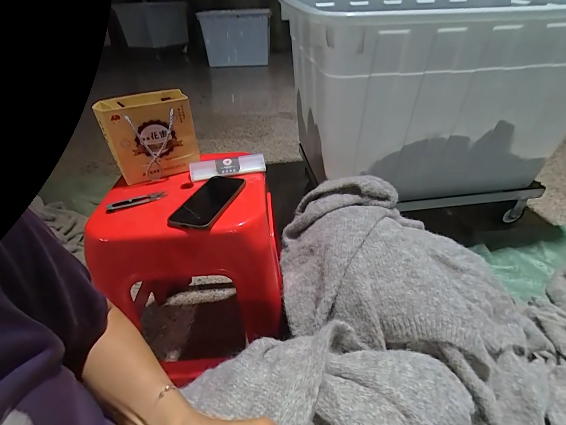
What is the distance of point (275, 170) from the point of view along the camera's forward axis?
5.253 ft

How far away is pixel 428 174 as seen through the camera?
39.51 inches

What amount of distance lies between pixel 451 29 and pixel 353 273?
1.922 feet

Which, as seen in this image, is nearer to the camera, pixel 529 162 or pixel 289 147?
pixel 529 162

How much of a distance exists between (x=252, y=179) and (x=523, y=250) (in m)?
1.023

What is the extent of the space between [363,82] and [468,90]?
0.955ft

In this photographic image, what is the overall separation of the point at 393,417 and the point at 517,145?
0.961 meters

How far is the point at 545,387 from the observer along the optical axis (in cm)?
66.7

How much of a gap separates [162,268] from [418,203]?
0.861 meters

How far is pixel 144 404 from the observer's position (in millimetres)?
295

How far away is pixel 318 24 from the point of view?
675mm

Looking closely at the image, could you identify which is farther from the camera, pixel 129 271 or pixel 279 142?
pixel 279 142

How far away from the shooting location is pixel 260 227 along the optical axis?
0.533 metres

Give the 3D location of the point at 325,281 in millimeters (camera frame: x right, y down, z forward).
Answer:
(73, 119, 532)

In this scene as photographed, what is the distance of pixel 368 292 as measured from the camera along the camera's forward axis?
494mm

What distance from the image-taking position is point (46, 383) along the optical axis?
0.726 feet

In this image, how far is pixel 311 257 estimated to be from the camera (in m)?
0.598

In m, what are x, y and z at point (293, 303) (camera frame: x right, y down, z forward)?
(0.018, 0.167, 0.567)

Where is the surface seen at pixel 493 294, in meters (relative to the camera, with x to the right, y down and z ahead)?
(0.422, 0.164, 0.617)

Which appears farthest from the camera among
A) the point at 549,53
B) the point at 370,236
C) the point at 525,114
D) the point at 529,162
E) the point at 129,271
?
the point at 529,162

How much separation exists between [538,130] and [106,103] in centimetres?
115.6

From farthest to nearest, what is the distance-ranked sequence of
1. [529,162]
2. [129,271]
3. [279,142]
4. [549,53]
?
[279,142] > [529,162] > [549,53] > [129,271]

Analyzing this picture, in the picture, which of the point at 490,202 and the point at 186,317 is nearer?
the point at 186,317
